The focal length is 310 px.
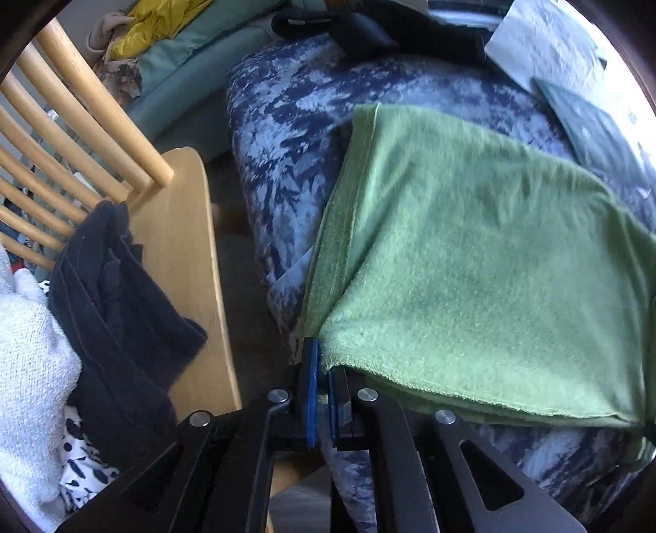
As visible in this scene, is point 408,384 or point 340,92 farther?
point 340,92

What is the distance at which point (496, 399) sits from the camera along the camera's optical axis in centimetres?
11.3

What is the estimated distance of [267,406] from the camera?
0.230 ft

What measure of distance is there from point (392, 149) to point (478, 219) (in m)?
0.081

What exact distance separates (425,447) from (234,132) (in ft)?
1.053

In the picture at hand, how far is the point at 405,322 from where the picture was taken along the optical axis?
0.139 m

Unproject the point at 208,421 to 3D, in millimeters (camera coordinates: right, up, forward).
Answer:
(-30, -36, 62)

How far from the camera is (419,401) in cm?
12.1

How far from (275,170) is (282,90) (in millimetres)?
124

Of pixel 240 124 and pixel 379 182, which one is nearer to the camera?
pixel 379 182

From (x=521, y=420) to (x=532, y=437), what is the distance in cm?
2.6

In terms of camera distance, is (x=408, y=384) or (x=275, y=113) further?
(x=275, y=113)

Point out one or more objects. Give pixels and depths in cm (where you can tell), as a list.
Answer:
- dark green book (591, 131)
- black garment (119, 295)
- green fleece garment (471, 254): 14.5 cm
- blue-and-white patterned bed cover (286, 135): 23.3 cm
- wooden chair (180, 229)

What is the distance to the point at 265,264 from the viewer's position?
0.690 feet

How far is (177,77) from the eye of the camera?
0.377m

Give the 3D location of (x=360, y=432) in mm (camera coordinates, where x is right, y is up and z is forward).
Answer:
(10, -39, 66)

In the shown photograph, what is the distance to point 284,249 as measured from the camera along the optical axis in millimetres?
207

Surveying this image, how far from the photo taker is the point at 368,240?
6.87 inches
